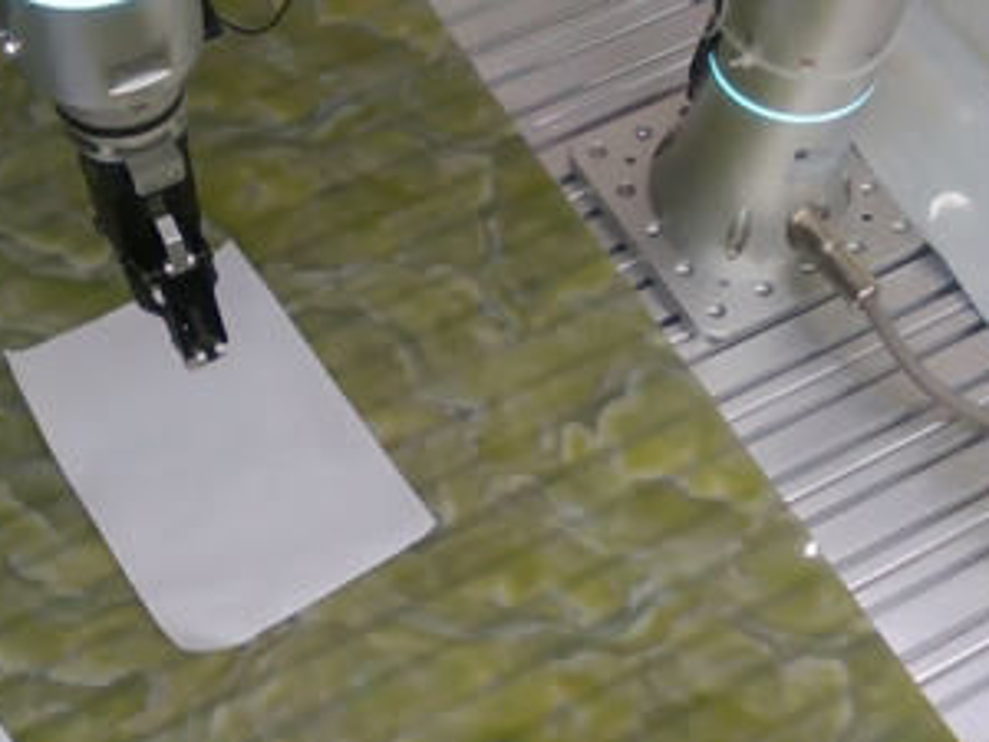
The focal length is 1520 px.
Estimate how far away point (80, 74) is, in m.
0.729
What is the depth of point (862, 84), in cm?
107.7
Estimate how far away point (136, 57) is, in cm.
72.7
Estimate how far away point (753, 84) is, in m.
1.079
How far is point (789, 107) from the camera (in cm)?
108.1
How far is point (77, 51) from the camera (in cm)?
71.4
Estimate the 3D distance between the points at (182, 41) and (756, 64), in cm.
47.9
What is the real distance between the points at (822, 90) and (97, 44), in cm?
56.2
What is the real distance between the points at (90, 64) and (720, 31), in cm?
53.3
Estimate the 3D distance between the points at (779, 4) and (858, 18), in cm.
5.2
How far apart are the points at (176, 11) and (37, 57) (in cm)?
7.0
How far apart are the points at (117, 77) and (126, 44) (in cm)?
2.1
